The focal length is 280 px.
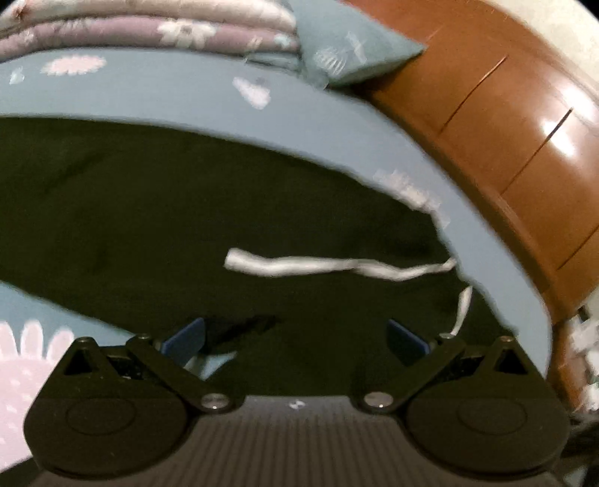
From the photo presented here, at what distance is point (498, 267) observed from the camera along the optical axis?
46.1cm

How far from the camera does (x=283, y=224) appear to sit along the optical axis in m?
0.246

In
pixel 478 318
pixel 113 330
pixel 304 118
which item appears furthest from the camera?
pixel 304 118

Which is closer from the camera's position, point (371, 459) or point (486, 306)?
point (371, 459)

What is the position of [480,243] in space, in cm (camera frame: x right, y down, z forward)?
(38.0, -1.8, 48.6)

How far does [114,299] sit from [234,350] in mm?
81

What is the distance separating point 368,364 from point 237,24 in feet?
2.974

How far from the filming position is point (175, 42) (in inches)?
21.38

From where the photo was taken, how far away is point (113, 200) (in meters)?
0.190

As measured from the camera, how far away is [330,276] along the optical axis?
0.231m

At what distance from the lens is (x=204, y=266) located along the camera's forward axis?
0.189m

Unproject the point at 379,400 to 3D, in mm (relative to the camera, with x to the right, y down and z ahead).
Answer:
(21, 37, 61)

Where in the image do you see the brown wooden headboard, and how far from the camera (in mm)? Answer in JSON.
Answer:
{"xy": [524, 150], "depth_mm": 517}

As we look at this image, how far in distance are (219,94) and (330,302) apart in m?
0.410

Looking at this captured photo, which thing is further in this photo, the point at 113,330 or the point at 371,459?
the point at 113,330

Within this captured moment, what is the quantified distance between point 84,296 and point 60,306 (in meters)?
0.021

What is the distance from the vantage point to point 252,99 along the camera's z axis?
0.456 metres

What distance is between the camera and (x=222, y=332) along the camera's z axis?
0.527ft
